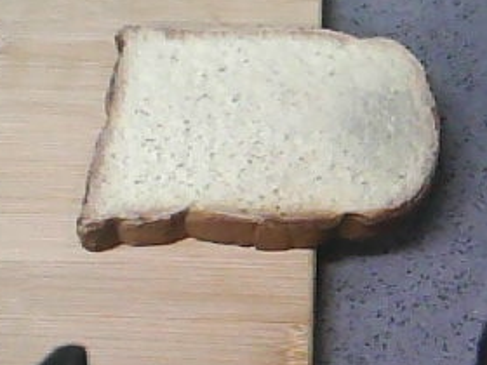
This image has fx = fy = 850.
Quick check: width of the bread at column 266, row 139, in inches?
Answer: 5.4 inches.
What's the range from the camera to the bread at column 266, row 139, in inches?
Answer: 13.6 inches.
